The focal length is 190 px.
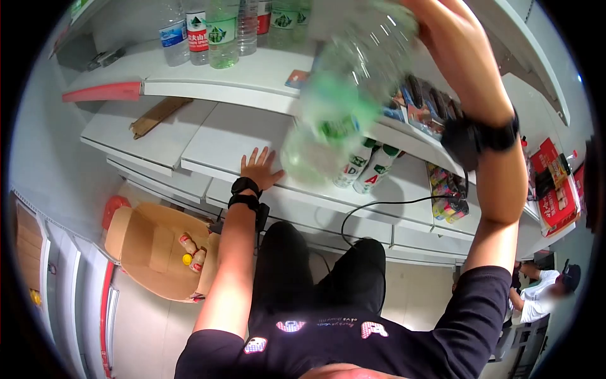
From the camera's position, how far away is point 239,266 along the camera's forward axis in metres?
0.30

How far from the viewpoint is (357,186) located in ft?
1.83

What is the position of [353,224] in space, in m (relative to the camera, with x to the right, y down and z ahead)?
(0.216, 0.172, 0.810)

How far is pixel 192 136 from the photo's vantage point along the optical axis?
57.9cm

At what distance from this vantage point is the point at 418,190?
616 millimetres

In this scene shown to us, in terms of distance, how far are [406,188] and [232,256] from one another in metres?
0.58

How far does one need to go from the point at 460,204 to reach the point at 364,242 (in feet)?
1.45

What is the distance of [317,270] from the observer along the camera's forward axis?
169.9 centimetres

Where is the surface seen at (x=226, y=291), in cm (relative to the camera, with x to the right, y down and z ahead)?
(-12.6, 17.2, 26.2)

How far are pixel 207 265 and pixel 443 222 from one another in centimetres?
80.2

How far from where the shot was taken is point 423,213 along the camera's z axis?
57.1 centimetres

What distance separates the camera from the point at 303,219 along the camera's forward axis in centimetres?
81.3

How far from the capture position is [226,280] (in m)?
0.27

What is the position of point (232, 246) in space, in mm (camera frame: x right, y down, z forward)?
(-126, 109, 316)

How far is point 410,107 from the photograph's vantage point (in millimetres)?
327
